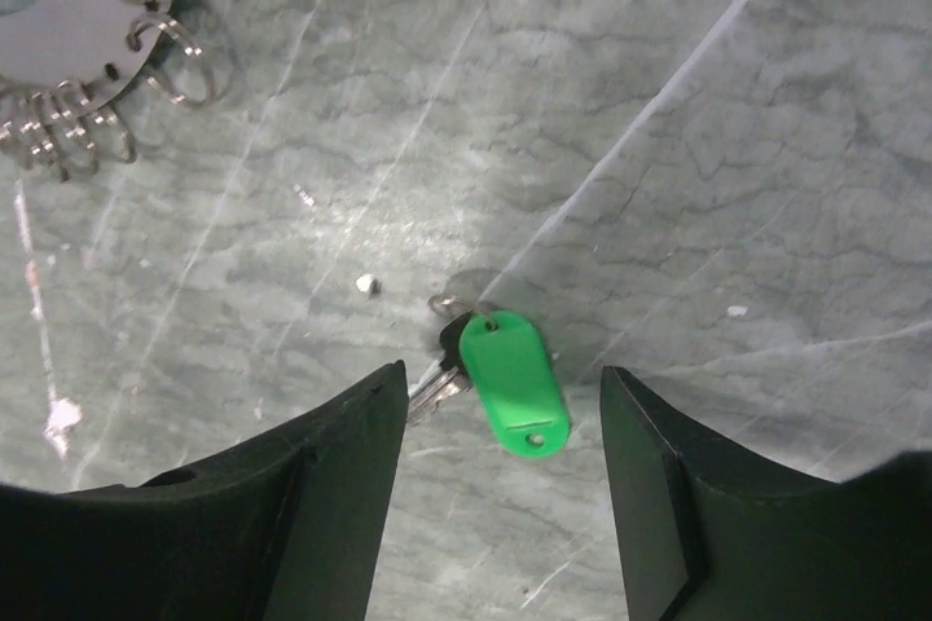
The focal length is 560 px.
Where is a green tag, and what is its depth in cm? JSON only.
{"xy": [501, 349], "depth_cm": 15.2}
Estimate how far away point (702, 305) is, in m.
0.140
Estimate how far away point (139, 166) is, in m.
0.158
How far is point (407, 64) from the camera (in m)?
0.131
